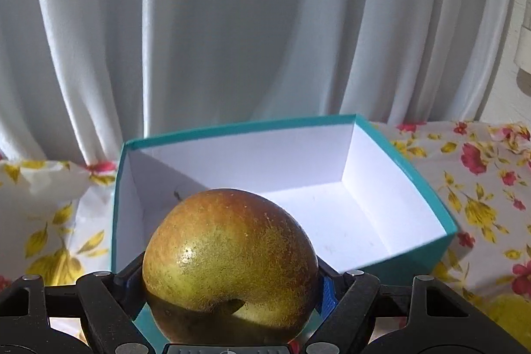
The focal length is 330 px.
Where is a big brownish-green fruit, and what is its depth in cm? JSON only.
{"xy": [229, 268], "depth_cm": 9.7}
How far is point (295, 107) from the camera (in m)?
0.527
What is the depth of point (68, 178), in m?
0.401
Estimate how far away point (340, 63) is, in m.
0.487
